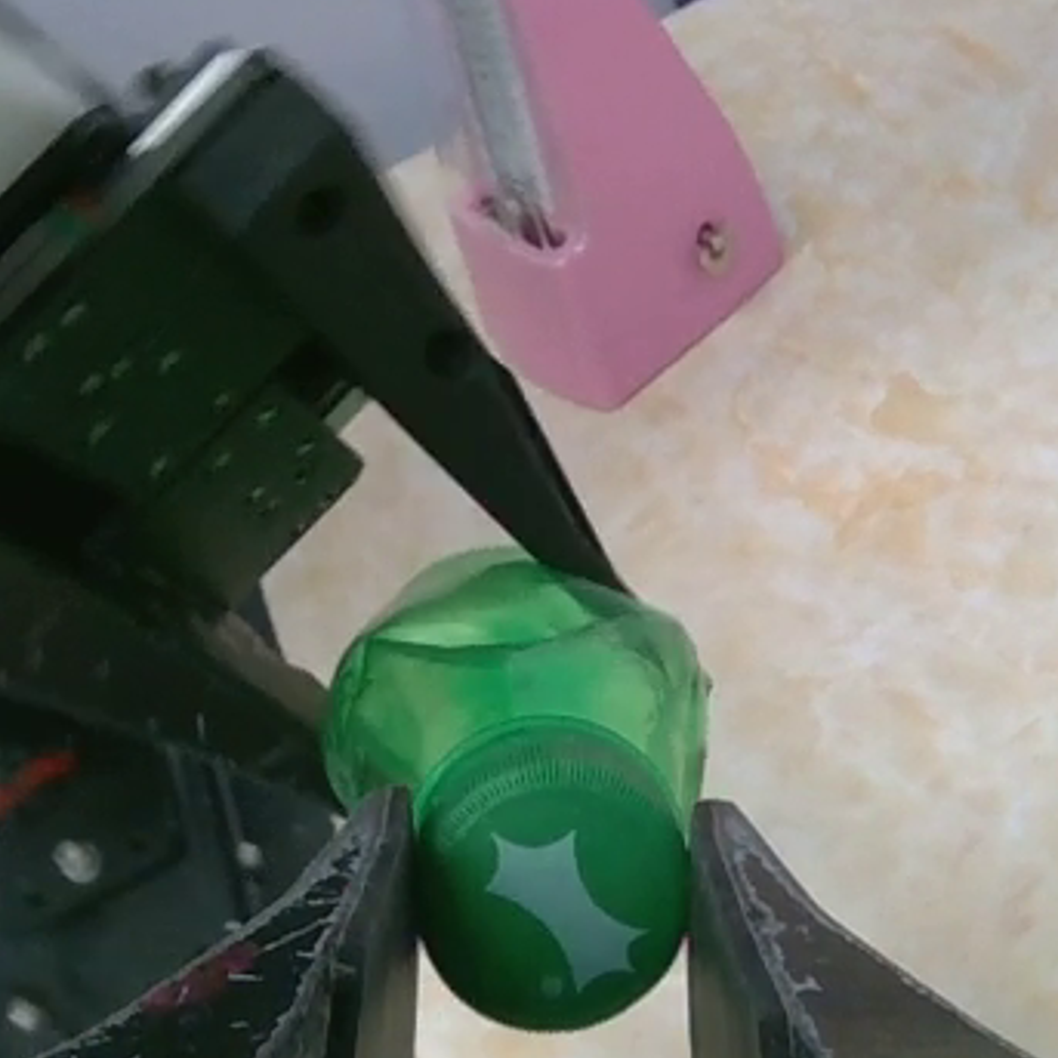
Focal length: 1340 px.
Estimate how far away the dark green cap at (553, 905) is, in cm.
14.5
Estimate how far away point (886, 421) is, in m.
0.47
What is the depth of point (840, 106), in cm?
59.2
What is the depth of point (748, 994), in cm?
10.4
